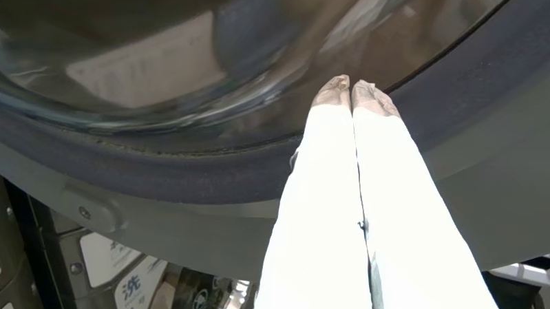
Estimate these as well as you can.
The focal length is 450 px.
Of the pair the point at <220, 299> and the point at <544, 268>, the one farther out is the point at <220, 299>.
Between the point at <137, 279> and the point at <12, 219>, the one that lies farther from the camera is the point at <137, 279>.
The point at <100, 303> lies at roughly 30in from the camera.
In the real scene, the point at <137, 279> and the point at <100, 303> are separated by 3in, point to point.
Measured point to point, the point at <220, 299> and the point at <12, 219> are 28in apart.
